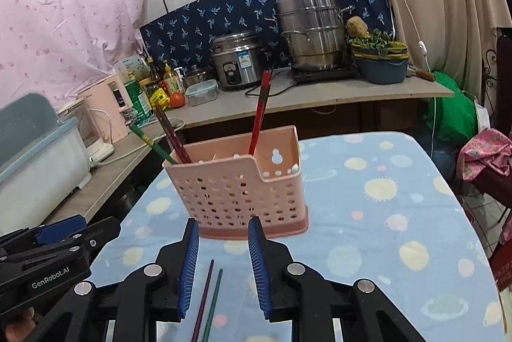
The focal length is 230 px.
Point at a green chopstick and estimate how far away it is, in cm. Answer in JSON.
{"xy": [209, 319], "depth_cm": 25.3}
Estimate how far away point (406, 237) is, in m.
0.240
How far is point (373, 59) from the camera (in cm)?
62.1
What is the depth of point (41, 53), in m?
0.619
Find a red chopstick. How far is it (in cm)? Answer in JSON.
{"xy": [263, 94], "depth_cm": 28.9}
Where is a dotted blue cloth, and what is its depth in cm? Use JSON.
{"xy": [387, 221], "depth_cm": 27.6}
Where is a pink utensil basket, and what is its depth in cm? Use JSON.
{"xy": [228, 185], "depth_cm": 30.9}
